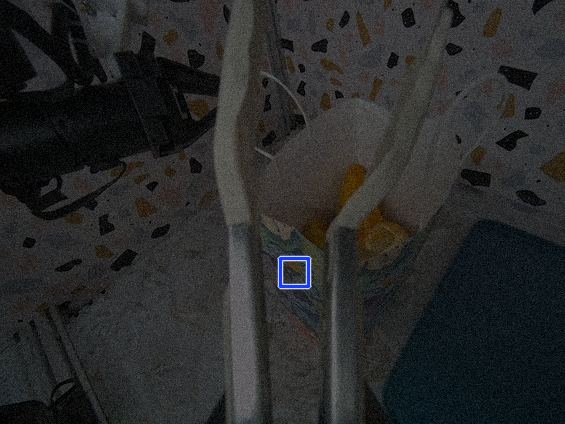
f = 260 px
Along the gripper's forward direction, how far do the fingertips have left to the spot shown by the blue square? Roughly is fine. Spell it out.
One hundred fifty-nine millimetres.
